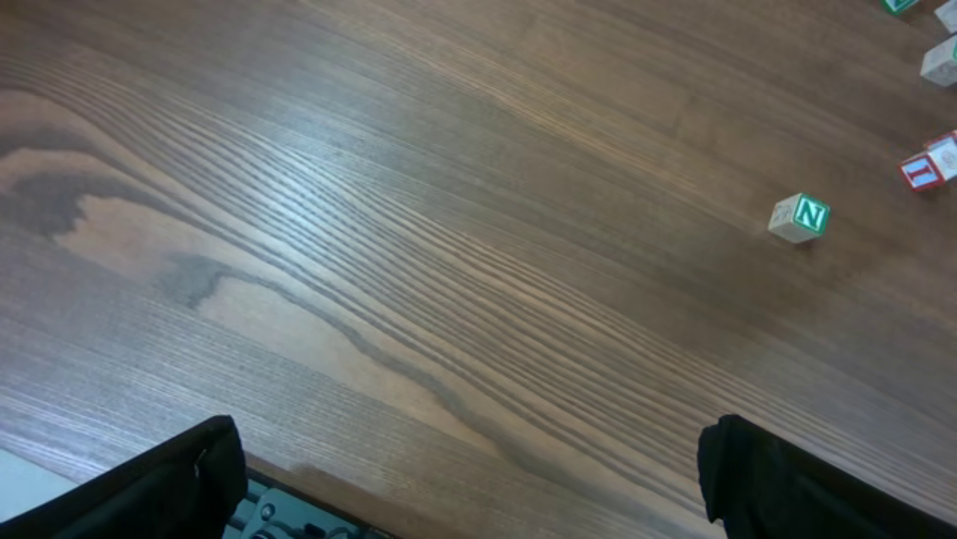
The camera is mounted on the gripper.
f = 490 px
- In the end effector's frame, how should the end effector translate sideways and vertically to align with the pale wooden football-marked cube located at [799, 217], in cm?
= right: 27.1; down: 6.8
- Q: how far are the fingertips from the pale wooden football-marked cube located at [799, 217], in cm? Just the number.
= 42.3
